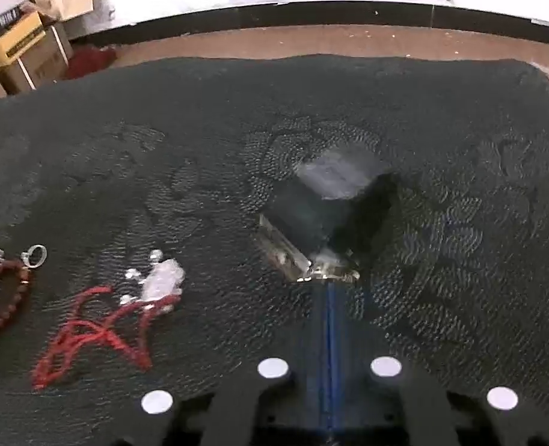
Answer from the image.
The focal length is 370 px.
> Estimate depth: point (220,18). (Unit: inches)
approx. 54.4 inches
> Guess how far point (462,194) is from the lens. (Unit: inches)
approx. 8.0 inches
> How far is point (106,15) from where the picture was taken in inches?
approx. 55.5 inches
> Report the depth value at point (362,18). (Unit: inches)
approx. 50.2 inches
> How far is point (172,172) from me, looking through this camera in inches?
approx. 9.9 inches
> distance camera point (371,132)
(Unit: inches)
approx. 9.7 inches
